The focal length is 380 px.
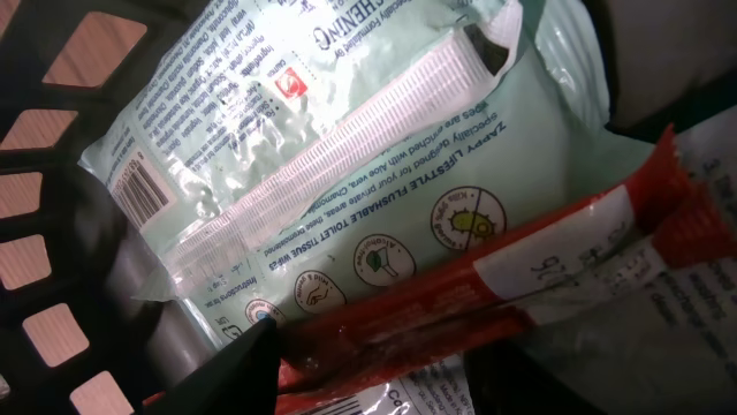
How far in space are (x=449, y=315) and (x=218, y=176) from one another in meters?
0.06

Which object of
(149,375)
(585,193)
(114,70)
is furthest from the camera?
(149,375)

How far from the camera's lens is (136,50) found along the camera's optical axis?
0.275ft

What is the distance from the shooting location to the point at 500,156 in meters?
0.06

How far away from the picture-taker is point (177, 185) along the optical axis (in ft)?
0.29

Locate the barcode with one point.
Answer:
[145, 189]

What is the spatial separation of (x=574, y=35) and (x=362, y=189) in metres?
0.04

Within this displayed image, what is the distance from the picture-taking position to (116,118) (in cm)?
9.4

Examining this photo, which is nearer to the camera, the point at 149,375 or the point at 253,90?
the point at 253,90

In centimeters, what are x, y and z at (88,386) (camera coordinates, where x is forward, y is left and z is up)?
(12.7, 9.7, -6.1)

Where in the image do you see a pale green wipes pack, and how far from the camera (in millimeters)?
(334, 161), 73 millimeters

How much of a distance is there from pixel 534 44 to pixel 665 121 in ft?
0.10

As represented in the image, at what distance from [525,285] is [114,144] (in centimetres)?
10.2

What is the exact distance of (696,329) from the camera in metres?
0.07

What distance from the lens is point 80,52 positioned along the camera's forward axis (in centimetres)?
8.0

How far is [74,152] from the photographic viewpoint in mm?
112

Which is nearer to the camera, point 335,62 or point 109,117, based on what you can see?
point 335,62

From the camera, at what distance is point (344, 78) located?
0.07m

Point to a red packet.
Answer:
[495,287]

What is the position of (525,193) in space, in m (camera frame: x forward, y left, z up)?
(0.061, -0.025, 0.002)
